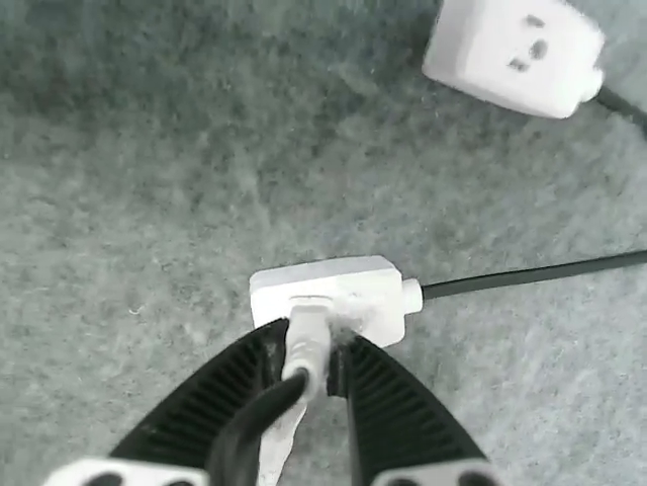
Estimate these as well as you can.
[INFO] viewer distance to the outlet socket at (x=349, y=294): 13.5 cm
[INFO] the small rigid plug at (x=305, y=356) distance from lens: 11.3 cm
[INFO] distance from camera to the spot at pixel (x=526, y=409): 20.1 cm
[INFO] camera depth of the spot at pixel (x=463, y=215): 16.4 cm
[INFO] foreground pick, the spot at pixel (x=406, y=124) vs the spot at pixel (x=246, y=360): The spot at pixel (x=246, y=360)
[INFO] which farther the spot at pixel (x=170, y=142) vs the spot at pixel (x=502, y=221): The spot at pixel (x=502, y=221)
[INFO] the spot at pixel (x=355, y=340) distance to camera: 12.1 cm
